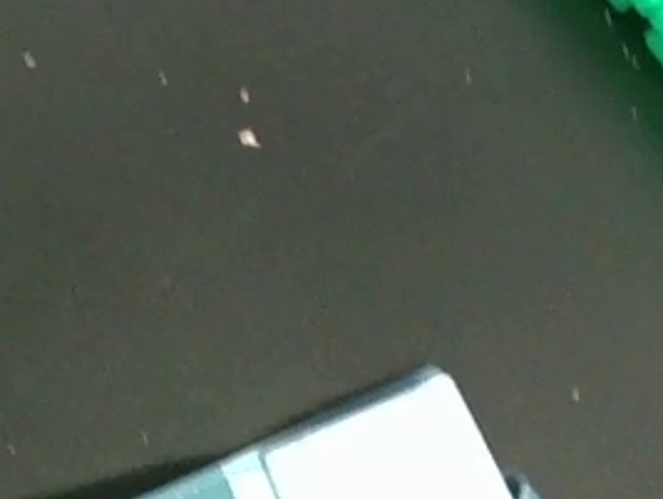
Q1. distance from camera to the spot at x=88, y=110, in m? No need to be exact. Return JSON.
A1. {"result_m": 0.31}

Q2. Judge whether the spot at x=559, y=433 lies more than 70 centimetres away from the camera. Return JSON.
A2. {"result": false}

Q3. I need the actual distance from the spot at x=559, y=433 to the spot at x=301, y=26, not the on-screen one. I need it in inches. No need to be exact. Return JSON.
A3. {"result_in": 7}

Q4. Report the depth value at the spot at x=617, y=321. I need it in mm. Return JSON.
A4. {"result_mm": 407}

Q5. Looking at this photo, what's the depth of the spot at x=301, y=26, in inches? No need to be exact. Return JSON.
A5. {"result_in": 15}

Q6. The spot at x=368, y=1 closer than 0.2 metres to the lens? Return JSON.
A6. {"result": false}

